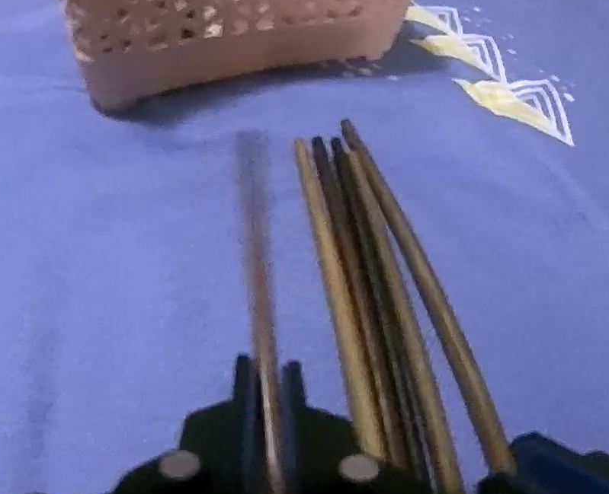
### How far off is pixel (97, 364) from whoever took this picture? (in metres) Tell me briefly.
About 0.12 meters.

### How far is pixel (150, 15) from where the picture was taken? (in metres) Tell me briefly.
0.14 meters, roughly.

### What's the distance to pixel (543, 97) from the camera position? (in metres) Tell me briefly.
About 0.24 meters from the camera.

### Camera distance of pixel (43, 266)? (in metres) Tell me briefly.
0.13 meters, roughly.

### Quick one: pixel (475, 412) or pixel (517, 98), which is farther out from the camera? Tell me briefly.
It would be pixel (517, 98).

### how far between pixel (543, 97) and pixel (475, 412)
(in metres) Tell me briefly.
That's roughly 0.20 meters.

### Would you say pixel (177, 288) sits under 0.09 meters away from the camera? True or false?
false

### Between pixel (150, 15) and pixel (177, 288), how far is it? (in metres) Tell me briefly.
Looks like 0.10 meters.

